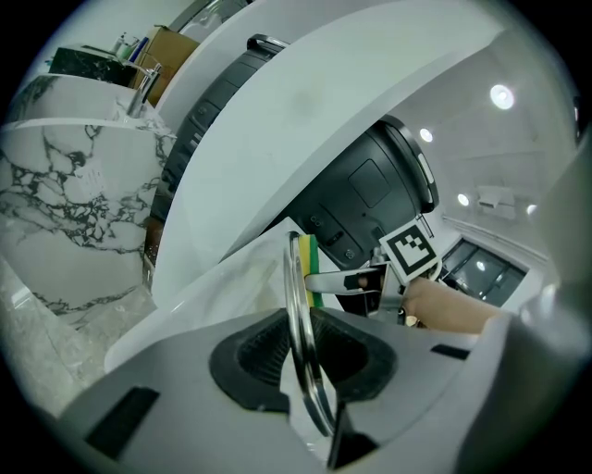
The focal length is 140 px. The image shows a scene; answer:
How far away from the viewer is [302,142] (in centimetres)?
20.3

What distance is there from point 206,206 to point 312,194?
0.362 m

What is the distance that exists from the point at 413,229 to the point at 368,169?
0.397 m

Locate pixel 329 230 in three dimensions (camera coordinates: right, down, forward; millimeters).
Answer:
(133, -21, 556)

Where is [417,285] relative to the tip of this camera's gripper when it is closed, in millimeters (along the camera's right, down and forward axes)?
(149, 12, 32)

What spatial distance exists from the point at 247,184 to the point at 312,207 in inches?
12.69

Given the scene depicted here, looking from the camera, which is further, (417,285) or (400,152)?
(400,152)

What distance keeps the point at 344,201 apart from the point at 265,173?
36.6 cm

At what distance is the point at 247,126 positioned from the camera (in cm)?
21.0

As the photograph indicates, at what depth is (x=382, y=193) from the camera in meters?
0.485

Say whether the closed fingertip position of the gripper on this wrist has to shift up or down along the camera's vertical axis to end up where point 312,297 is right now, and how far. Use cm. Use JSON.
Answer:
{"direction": "down", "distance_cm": 3.9}

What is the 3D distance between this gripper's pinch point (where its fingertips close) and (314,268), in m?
0.103

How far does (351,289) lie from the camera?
16.7cm

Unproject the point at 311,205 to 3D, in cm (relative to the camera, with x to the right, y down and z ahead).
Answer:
(5.5, -11.6, 52.5)

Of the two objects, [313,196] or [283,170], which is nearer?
[283,170]

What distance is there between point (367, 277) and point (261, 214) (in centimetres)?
22.4

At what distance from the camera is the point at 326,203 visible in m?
0.516

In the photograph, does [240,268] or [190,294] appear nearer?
[190,294]

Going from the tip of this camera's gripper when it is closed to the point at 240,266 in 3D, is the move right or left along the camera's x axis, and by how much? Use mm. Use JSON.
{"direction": "left", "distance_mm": 92}

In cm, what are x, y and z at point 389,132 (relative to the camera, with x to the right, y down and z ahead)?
(33.6, -37.1, 38.0)

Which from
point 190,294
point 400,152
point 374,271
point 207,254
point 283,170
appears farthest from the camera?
point 400,152

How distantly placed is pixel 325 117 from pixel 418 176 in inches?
19.30

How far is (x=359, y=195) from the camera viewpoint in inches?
19.52

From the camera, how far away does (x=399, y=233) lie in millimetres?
159

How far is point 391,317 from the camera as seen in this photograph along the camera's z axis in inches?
5.69

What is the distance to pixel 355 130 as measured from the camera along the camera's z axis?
0.875 feet

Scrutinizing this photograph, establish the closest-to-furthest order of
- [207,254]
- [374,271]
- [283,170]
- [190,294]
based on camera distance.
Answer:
[190,294] < [374,271] < [283,170] < [207,254]
